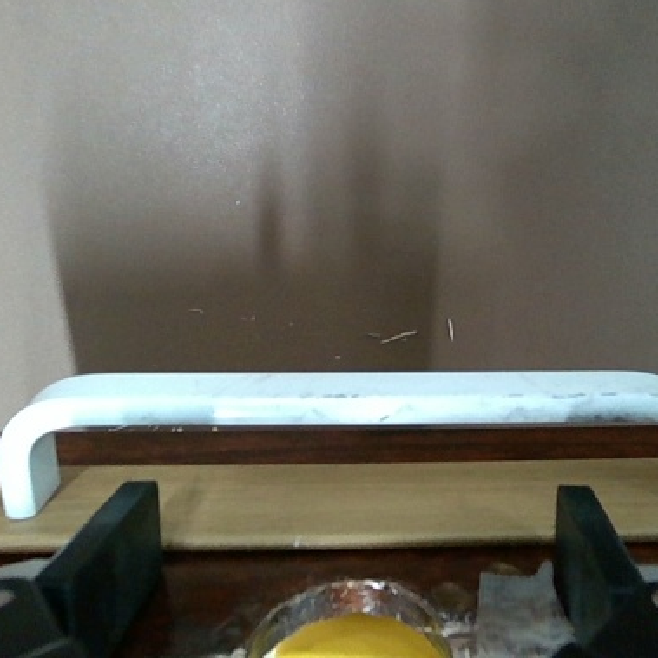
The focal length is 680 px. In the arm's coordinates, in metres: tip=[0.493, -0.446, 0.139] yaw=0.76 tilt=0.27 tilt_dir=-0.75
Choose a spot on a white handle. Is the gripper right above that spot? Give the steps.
White handle: at (360, 400)
Spot straight below the gripper: (357, 503)
Offset right in the picture ~ 0.002 m
Offset up in the picture ~ 0.028 m
Picture right, in the arm's axes = (cos(yaw), sin(yaw)) = (cos(0.76), sin(0.76)) = (0.725, 0.689)
Picture up, in the arm's axes = (-sin(yaw), cos(yaw)) = (-0.689, 0.725)
Move = offset right * picture right + offset up * picture up = 0.002 * (0.725, 0.689) + 0.028 * (-0.689, 0.725) = (-0.018, 0.022) m
Target = tip + move = (0.493, -0.446) + (-0.018, 0.022) = (0.475, -0.424) m
Length of the move = sqrt((-0.018)**2 + 0.022**2) = 0.028 m
Lined up (within 0.02 m)? 0.028 >= 0.02, so no
